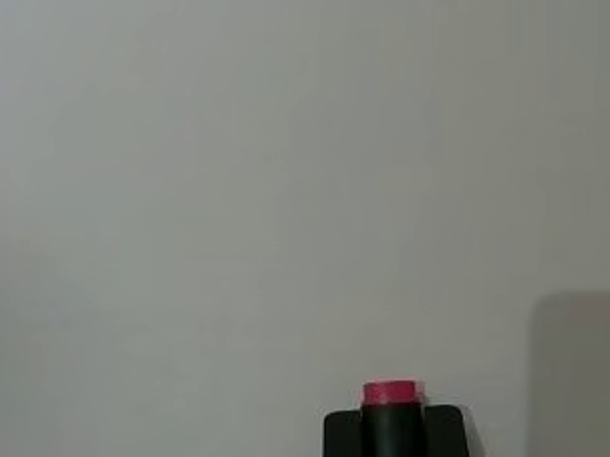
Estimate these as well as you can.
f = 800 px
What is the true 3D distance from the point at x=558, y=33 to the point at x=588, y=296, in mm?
74 millimetres.
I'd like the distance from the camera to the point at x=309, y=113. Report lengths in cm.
21.5 centimetres.
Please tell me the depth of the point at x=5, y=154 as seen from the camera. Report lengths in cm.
22.2 centimetres.
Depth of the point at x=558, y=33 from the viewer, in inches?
8.4 inches.
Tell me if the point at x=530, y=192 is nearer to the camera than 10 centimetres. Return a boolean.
False
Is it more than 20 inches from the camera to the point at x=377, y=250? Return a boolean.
False
